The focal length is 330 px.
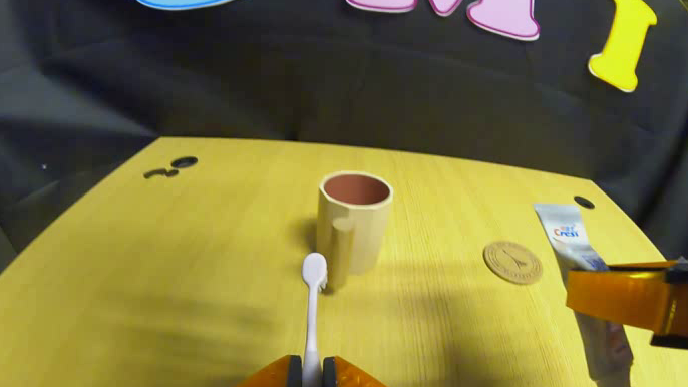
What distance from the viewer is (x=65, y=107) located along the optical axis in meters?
0.489

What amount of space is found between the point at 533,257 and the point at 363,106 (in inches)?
16.51

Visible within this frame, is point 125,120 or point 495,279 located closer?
point 495,279

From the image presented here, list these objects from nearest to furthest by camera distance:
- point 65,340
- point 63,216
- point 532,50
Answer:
point 65,340 < point 63,216 < point 532,50

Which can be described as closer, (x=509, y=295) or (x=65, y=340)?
(x=65, y=340)

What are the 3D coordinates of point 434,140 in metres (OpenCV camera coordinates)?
(0.188, -0.125, 0.640)

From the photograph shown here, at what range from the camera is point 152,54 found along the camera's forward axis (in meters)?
0.497

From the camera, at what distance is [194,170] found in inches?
20.71

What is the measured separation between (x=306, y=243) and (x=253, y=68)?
1.279 ft

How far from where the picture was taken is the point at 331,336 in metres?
0.265

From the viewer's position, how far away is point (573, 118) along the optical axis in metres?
0.562

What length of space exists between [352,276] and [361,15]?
468 mm

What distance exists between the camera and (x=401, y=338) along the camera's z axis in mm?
268

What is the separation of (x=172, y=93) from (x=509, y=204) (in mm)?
687

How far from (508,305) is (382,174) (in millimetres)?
332

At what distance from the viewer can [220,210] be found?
428 mm

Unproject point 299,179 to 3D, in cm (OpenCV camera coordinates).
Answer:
(-7.3, -2.6, 52.2)

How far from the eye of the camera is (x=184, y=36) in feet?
1.580

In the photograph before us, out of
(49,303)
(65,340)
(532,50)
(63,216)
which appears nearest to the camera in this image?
(65,340)

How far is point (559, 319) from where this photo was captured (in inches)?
11.35

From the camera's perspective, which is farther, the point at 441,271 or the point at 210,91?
the point at 210,91

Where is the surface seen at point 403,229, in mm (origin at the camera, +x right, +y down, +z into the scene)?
(81, 53, 425)

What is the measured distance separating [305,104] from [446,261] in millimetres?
417
